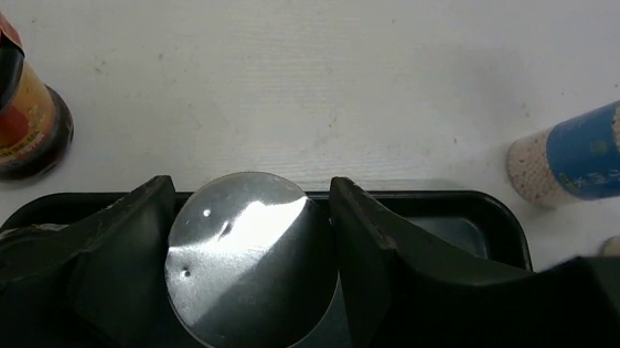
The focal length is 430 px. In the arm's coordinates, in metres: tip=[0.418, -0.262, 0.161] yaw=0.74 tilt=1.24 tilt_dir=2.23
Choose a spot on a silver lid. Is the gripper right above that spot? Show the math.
Silver lid: pixel (252, 259)
Where the gripper would land: (250, 187)
Gap right in the picture: about 0.000 m
Gap up in the picture: about -0.025 m
Picture right, in the arm's axes = (cos(yaw), sin(yaw)) = (cos(0.74), sin(0.74)) = (0.738, 0.674)
Picture up, in the arm's axes = (-sin(yaw), cos(yaw)) = (-0.674, 0.738)
Move = gap right * picture right + gap up * picture up = 0.000 * (0.738, 0.674) + (-0.025) * (-0.674, 0.738) = (0.017, -0.018) m
Goal = tip + move = (0.418, -0.262) + (0.017, -0.018) = (0.435, -0.280) m
Length of the move = sqrt(0.017^2 + (-0.018)^2) = 0.025 m
Lined up (within 0.02 m)? 0.025 >= 0.02, so no
